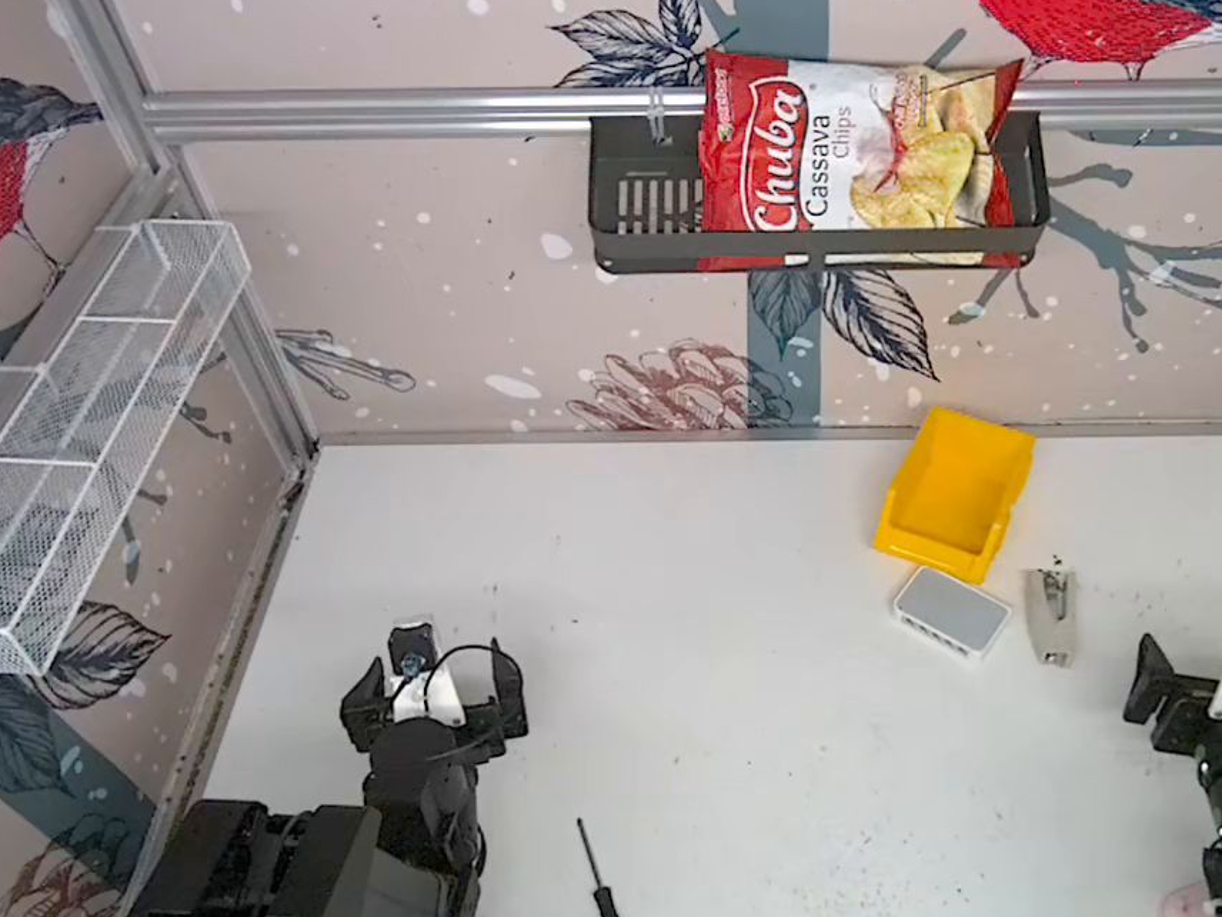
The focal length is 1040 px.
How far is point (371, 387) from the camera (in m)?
1.22
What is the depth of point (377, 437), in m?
1.27
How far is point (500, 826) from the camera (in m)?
0.93
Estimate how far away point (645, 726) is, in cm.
98.1
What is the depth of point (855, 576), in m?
1.11
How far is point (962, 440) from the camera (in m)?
1.17
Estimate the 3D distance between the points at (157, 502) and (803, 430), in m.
0.70
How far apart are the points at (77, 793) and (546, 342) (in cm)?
62.6
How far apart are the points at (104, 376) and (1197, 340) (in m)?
1.10
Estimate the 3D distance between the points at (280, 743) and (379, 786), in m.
0.34
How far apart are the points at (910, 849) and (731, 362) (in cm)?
58.1
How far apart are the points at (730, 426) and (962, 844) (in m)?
0.57
